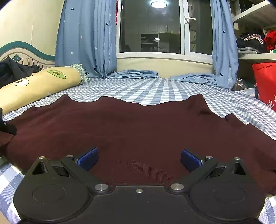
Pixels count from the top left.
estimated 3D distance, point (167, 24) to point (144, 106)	1.47 m.
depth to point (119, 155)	0.17 m.
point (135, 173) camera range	0.14 m.
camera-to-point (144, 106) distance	0.38 m.
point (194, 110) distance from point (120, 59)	1.32 m.
